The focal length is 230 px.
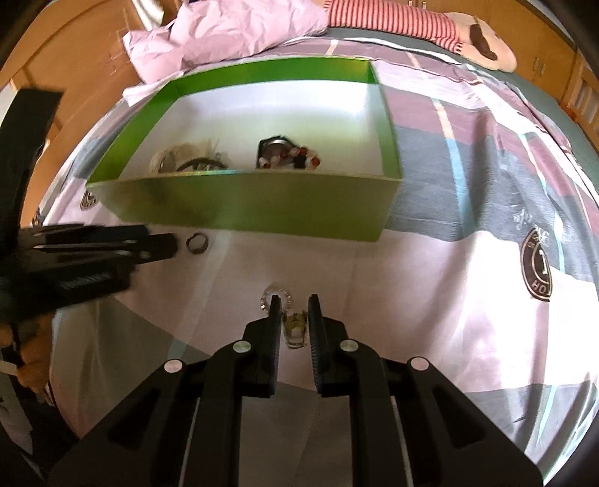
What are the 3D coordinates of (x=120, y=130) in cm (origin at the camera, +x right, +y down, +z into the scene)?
(-32.6, -20.9, 29.6)

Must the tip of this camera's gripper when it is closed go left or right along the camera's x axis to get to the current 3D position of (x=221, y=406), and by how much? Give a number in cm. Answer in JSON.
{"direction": "left", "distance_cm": 2.2}

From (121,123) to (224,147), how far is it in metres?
0.278

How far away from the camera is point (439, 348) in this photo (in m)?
0.126

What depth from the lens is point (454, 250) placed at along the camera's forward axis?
0.160 meters

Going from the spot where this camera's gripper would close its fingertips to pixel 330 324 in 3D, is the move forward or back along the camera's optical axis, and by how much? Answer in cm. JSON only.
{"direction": "back", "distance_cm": 3.5}

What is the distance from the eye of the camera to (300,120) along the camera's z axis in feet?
0.830

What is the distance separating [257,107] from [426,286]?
29.2 cm

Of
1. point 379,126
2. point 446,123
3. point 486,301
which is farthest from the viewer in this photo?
point 446,123

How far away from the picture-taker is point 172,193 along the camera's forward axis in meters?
0.149

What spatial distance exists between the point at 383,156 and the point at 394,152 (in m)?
0.035

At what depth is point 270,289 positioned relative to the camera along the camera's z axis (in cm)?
16.5

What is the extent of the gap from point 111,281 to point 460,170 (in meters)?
0.312

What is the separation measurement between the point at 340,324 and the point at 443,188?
0.596 ft

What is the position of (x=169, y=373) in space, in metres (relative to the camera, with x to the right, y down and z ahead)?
(-0.042, 0.043, 0.059)

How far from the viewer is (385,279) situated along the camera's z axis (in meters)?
0.159

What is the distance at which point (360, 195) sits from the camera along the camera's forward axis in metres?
0.127

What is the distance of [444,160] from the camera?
0.679 feet

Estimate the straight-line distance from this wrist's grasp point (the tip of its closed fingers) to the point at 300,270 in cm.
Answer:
4.4

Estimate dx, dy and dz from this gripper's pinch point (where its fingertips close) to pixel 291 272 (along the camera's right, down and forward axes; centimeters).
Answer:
(-0.5, -1.5, 4.0)

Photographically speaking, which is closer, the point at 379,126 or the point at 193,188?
the point at 193,188

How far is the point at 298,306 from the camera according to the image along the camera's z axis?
158 millimetres

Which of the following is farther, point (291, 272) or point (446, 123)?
point (446, 123)

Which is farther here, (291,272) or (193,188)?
(291,272)

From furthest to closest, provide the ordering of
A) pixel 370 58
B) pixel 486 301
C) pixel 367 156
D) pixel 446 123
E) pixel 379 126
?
pixel 370 58, pixel 446 123, pixel 367 156, pixel 379 126, pixel 486 301

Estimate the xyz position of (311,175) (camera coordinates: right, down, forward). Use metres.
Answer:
(0.008, -0.036, 0.118)

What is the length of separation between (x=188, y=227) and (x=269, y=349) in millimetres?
160
